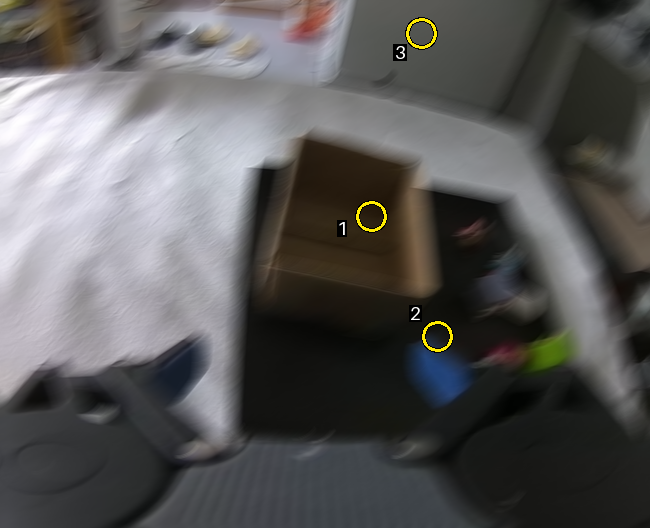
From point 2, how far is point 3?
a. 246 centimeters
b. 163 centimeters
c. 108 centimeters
b

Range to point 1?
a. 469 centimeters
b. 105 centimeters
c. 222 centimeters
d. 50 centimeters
d

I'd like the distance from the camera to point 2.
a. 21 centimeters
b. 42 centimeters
b

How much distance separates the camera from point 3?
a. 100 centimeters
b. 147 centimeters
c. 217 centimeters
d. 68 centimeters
b

